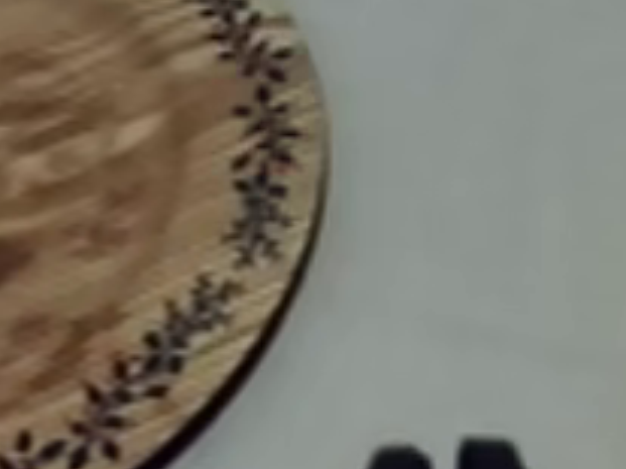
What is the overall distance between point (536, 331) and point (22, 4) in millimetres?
242

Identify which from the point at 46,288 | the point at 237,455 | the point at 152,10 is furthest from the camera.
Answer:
the point at 152,10

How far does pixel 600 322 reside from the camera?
34.6 centimetres

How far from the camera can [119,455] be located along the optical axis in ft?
1.058

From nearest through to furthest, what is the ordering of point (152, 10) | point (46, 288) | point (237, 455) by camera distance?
1. point (237, 455)
2. point (46, 288)
3. point (152, 10)

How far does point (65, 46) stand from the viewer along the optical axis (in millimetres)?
434

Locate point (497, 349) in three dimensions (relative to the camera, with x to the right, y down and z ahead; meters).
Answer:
(0.054, 0.034, 0.344)

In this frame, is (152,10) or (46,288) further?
(152,10)

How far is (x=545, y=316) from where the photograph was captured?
0.350 metres

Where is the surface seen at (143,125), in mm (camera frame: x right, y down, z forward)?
(-59, -37, 406)

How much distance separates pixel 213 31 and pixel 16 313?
0.422 feet

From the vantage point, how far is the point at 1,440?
0.332 meters

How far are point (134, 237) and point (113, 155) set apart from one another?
38 mm

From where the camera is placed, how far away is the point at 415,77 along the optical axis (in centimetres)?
41.5

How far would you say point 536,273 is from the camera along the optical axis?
0.360 m

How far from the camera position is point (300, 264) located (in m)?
0.360

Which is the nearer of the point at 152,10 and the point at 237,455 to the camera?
the point at 237,455

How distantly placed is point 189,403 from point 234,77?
0.130 meters

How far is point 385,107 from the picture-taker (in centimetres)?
40.7

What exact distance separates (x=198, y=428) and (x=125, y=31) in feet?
0.551

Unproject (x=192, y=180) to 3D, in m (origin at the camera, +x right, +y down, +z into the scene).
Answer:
(-0.040, -0.018, 0.387)

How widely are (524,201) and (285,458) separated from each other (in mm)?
118
